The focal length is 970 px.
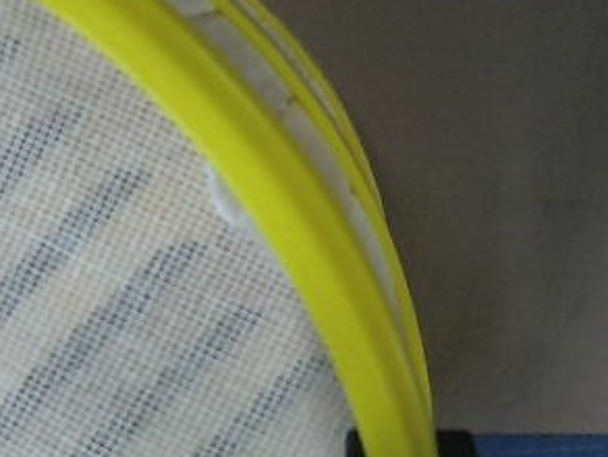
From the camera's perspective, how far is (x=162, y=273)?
15.6 centimetres

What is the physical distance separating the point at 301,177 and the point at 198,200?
0.115ft

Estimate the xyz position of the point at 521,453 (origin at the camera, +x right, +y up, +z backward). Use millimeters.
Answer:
(60, -61, -269)

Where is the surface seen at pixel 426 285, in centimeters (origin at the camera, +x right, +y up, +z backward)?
(3.3, -1.5, -25.9)

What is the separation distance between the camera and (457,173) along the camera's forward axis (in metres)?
0.252

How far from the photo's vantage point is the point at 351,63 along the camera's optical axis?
24.6 cm

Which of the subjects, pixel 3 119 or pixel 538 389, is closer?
pixel 3 119

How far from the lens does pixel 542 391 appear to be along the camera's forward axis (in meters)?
0.264

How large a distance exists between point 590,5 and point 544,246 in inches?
2.51

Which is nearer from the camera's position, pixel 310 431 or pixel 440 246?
pixel 310 431

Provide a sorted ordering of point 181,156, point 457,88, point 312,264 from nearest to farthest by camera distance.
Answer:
point 312,264
point 181,156
point 457,88

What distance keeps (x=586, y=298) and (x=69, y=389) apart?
0.485ft

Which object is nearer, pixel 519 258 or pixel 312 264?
pixel 312 264

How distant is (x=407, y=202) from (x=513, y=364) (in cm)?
5.3

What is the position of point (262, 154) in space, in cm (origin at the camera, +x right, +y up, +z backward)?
(-0.5, 0.9, -11.7)

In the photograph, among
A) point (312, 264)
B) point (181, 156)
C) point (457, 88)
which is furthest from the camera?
point (457, 88)

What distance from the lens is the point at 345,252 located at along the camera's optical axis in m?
0.121

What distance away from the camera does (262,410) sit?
0.159 meters

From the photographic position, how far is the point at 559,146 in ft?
0.814

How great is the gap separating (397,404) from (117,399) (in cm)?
5.8

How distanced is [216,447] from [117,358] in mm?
22

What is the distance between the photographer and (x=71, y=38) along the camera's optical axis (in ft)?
0.471

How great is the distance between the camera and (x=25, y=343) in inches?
6.37
